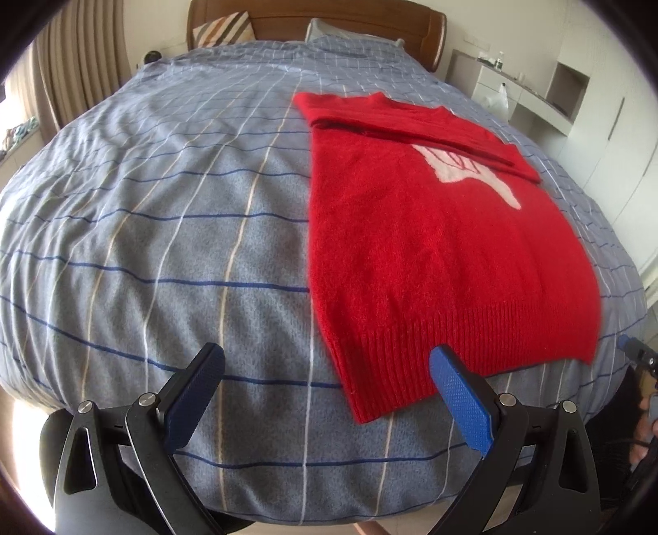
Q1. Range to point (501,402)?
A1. 62 millimetres.

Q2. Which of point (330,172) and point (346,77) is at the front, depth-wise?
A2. Point (330,172).

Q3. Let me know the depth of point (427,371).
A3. 127 millimetres.

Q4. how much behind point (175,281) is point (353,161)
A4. 73 millimetres.

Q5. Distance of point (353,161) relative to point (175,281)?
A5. 169 millimetres.

